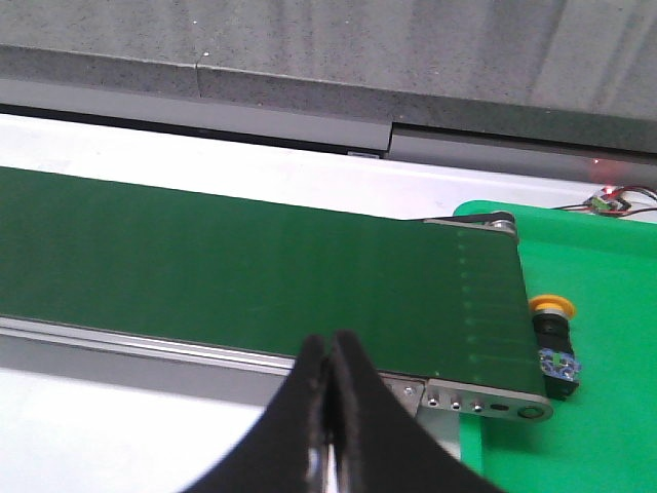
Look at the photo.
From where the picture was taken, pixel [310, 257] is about sixteen inches away.
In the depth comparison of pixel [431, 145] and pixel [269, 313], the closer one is pixel [269, 313].
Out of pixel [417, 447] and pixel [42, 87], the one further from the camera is pixel [42, 87].
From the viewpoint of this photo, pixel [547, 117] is twenty-one inches away.
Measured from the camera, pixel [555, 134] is twenty-one inches away.
